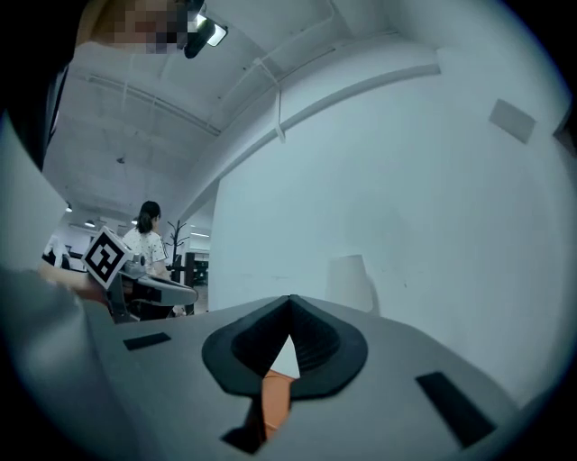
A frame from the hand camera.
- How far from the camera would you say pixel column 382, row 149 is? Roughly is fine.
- 50 centimetres.
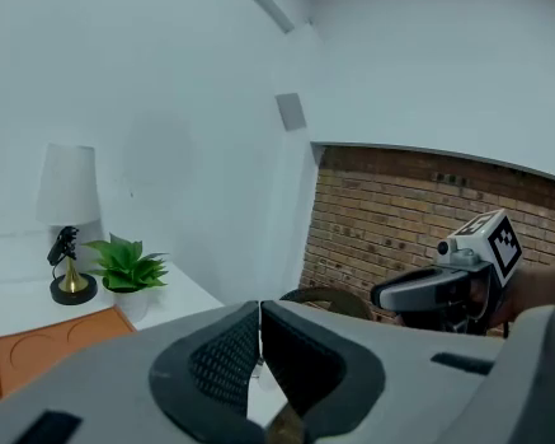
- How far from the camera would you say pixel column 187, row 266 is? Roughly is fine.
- 77 centimetres.
